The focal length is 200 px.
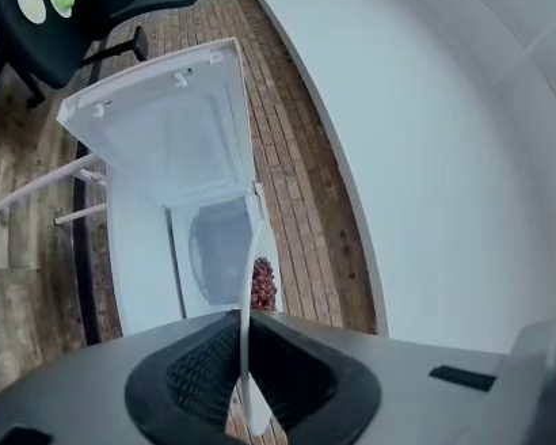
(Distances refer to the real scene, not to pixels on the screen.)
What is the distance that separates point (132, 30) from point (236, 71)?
6.634ft

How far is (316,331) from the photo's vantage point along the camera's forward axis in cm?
8.4

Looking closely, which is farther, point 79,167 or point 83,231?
point 83,231

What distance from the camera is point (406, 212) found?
0.83 metres

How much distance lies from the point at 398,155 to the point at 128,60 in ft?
6.25

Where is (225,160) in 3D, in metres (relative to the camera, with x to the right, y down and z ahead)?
(-0.095, -0.115, 0.358)

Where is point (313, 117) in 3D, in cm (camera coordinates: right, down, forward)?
(20.5, -55.7, 101.9)

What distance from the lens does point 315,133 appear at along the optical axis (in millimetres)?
1005

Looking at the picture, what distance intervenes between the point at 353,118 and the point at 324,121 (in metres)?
0.14

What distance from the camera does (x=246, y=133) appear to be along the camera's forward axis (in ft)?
0.98

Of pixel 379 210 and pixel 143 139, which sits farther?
pixel 379 210

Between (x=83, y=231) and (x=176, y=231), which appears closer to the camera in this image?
(x=176, y=231)

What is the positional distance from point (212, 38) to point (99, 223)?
1.44 metres

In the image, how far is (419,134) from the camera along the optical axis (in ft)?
2.97

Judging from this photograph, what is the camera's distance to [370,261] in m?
0.85

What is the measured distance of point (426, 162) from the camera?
884 mm

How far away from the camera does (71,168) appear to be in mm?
383

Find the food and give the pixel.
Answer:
(263, 281)
